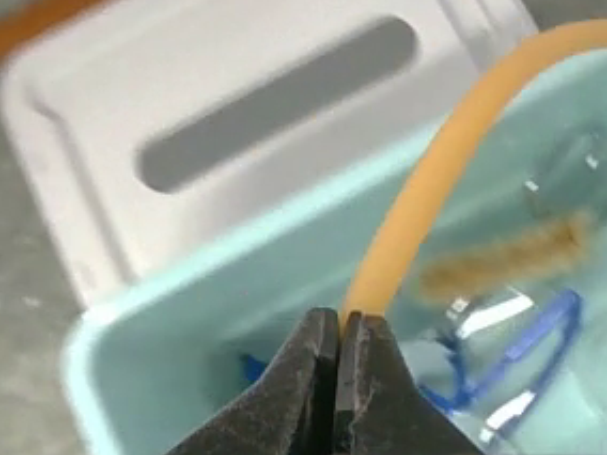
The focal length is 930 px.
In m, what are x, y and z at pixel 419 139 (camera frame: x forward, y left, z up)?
(0.364, -0.047, 0.035)

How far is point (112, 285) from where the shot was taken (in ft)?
1.70

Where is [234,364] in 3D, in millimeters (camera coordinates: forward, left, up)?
(483, 34, -70)

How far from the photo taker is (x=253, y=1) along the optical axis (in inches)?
20.85

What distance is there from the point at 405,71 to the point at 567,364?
0.18 m

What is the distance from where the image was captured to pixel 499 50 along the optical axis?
49.5 centimetres

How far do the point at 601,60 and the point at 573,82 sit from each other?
0.53 inches

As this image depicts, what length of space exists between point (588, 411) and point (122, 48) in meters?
0.33

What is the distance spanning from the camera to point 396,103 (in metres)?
0.50

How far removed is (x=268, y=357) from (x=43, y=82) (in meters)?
0.21

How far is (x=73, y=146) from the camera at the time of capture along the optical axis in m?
0.54

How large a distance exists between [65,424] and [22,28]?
0.23 metres

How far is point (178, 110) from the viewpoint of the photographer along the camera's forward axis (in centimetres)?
52.6

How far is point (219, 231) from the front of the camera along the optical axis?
509 millimetres

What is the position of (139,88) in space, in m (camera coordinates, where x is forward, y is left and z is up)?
(0.534, 0.091, 0.079)

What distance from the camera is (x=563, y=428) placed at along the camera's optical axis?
0.47 meters

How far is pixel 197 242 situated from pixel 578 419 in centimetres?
22.2

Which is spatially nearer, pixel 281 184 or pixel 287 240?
pixel 287 240

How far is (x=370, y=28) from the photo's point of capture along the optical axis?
20.20 inches
